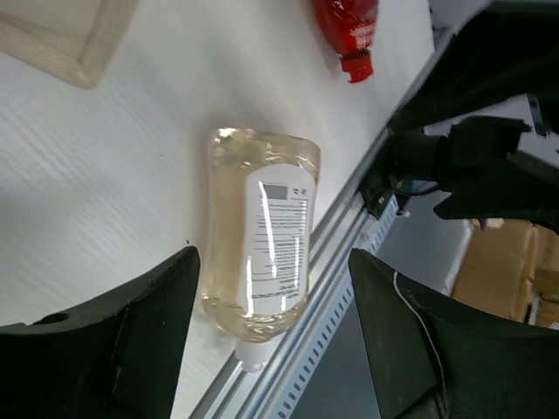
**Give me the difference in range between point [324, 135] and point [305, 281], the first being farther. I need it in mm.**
75 millimeters.

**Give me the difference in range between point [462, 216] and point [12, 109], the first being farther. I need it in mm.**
88 millimeters.

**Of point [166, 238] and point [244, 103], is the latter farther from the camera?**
Yes.

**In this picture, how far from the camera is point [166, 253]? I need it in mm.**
238 millimeters.

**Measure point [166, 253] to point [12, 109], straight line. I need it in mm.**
120 millimeters.

